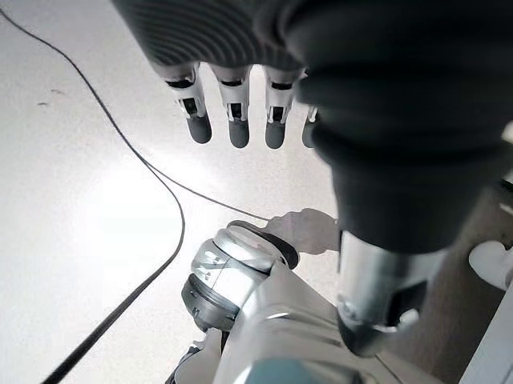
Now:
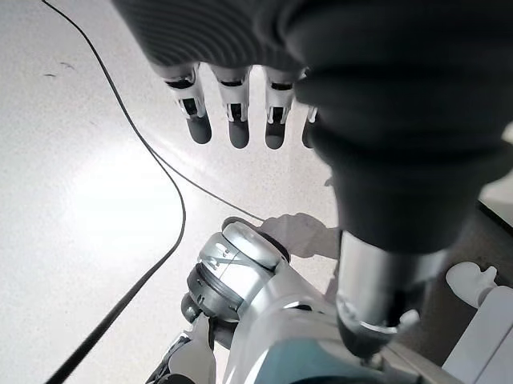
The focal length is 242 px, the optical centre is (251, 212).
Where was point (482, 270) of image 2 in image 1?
[507, 248]
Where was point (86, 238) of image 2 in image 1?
[95, 258]
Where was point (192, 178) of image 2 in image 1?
[190, 184]
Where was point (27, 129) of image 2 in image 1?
[28, 158]
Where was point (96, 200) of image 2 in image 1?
[100, 219]
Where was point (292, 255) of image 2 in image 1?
[301, 253]
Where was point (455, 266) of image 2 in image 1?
[478, 247]
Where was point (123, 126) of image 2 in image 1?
[117, 144]
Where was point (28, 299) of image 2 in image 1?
[47, 323]
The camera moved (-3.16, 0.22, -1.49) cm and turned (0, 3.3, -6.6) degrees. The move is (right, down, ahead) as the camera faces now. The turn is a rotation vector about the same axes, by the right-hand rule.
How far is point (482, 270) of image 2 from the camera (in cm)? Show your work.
Same point in image 1: (507, 248)
Lens distortion: small
With the camera's turn undone = (507, 248) rotated by (0, -3.3, 6.6) degrees = (474, 273)
Parallax in x = 474 - 482 = -8 px, too small to triangulate
Depth by eye ≈ 65.5 cm
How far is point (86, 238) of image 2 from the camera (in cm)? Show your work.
Same point in image 1: (95, 258)
Lens distortion: small
With the camera's turn undone = (95, 258) rotated by (0, -3.3, 6.6) degrees = (70, 240)
Parallax in x = 70 - 86 = -16 px
Pixels from centre = 70 - 251 = -181 px
Depth = (focal length · move right - pixels from centre · move ahead) / parallax = (242 · (-3.16) - (-181) · (-1.49)) / (-16) = (-764.72 - 269.69) / (-16) = -1034.41 / (-16) = 64.7 cm
